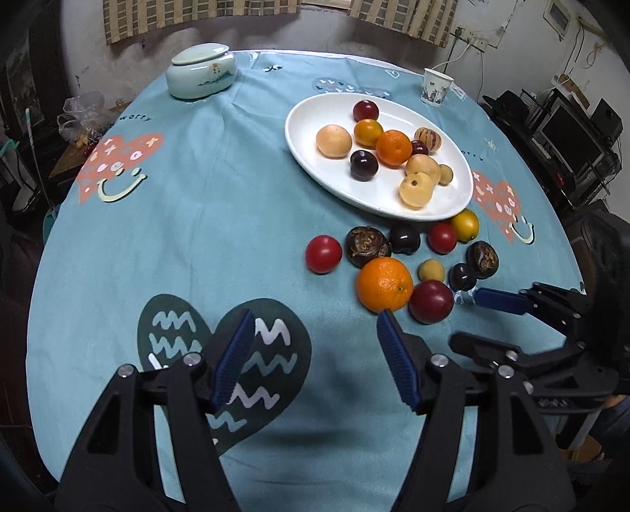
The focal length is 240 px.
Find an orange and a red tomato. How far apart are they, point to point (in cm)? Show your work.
Orange: at (384, 283), depth ≈ 17.0 cm
Red tomato: at (325, 253), depth ≈ 19.4 cm
Gap in the image plane ≈ 4.7 cm
Depth gap = 19.4 − 17.0 = 2.4 cm
Straight-line distance = √(gap in the image plane² + depth gap²) = √(4.7² + 2.4²) = 5.3 cm
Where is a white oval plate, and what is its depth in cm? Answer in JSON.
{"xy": [377, 196], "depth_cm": 25.4}
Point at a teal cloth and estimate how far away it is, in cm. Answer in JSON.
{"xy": [219, 225], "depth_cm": 21.3}
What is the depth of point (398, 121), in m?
0.333
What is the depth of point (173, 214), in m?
0.210
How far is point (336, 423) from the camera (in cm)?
14.6
